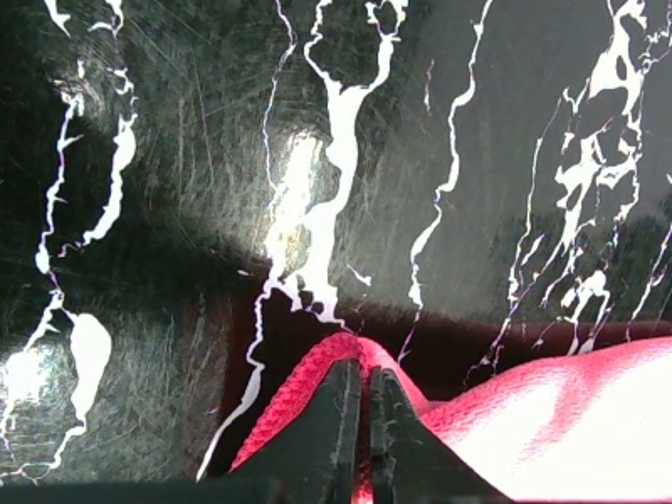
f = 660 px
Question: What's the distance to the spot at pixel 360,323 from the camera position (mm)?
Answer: 187 mm

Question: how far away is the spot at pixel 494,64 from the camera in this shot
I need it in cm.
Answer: 17.8 cm

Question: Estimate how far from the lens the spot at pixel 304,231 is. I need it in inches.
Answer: 6.5 in

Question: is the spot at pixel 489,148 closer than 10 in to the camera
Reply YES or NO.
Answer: YES

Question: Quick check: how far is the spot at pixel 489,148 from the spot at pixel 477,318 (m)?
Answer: 0.058 m

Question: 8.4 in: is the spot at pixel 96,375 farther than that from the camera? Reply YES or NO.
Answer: NO

